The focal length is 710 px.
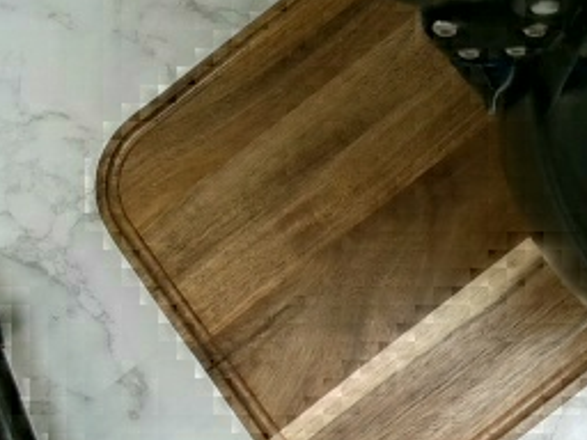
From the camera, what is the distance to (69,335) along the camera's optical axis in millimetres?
483

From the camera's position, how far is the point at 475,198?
0.436 metres

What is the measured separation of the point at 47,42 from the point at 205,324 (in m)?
0.221

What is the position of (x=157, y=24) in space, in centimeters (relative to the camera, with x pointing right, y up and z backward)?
(-9.0, 13.1, -49.0)

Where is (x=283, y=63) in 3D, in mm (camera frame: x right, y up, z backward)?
(-7, 103, -471)

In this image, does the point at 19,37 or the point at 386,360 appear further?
the point at 19,37

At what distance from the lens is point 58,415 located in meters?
0.478

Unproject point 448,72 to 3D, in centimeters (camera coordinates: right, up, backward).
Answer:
(9.9, 9.6, -44.9)

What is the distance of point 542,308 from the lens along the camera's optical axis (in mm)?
420

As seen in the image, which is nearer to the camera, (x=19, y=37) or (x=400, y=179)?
(x=400, y=179)

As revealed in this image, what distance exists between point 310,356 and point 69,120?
0.226m

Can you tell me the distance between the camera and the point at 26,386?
48.5 cm

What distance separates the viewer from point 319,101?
1.520 feet

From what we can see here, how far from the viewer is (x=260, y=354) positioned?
45.0 cm

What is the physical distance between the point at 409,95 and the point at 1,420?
11.79 inches

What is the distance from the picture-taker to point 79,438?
47.4 centimetres

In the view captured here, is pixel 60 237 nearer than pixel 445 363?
No

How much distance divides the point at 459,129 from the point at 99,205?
240mm

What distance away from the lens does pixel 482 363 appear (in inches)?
16.68

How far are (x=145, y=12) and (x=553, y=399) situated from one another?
36.5 cm

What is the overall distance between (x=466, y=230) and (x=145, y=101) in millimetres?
228
